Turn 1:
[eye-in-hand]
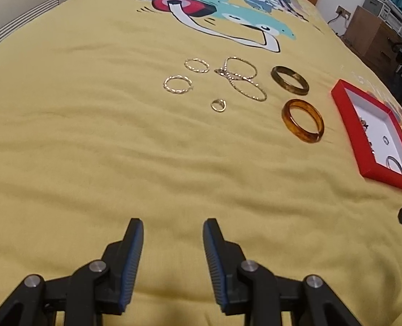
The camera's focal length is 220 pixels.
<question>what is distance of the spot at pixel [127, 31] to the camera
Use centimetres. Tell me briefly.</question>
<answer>About 36.7 centimeters from the camera.</answer>
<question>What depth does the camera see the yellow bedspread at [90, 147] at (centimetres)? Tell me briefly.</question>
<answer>20.9 centimeters.</answer>
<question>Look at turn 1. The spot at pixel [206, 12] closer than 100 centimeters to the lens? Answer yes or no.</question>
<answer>yes</answer>
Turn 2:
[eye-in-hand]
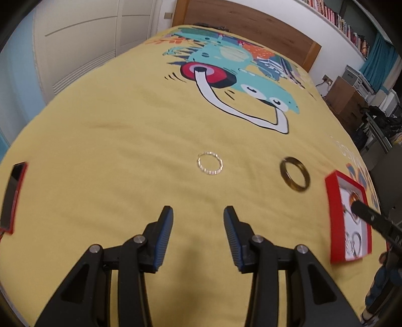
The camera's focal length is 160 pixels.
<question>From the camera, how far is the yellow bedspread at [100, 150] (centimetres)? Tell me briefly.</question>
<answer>Close to 21.3 centimeters.</answer>
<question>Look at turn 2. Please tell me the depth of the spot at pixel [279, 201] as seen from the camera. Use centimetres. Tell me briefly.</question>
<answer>Looks like 22.3 centimeters.</answer>
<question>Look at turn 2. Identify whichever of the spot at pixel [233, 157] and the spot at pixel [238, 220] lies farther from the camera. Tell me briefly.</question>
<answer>The spot at pixel [233, 157] is farther.</answer>
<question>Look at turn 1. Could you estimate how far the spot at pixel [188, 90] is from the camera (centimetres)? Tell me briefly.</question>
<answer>Roughly 28.6 centimeters from the viewpoint.</answer>
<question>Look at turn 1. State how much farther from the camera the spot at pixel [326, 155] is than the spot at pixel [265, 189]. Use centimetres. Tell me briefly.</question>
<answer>Something like 5.4 centimeters.</answer>
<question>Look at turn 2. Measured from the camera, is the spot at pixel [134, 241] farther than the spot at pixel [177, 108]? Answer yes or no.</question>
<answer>no</answer>
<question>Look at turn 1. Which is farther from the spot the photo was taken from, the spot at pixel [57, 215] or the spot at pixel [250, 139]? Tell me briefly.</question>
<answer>The more distant is the spot at pixel [250, 139].</answer>
